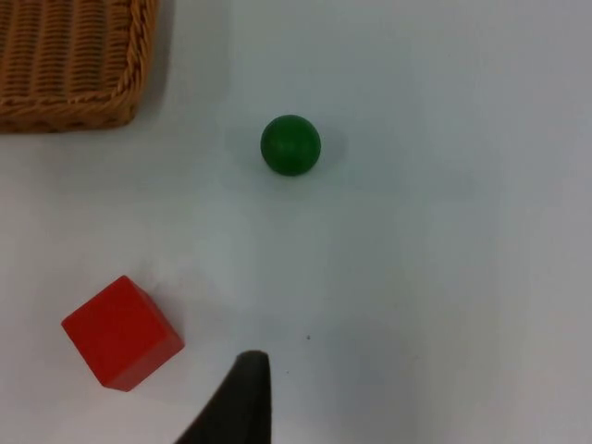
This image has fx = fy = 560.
If you cut out the red cube at x=122, y=333 and the green ball and pasted them in a row reversing their left-to-right order, which would be leftmost, the red cube at x=122, y=333 or the green ball? The green ball.
After a quarter turn clockwise of the image, which of the green ball or the red cube at x=122, y=333 lies closer to the right edge? The green ball.
In the camera image, the red cube at x=122, y=333 is absent from which side of the green ball: left or right? Right.
If the photo were read like a map with north at the top, which of the red cube at x=122, y=333 or the green ball would be further north? The green ball.
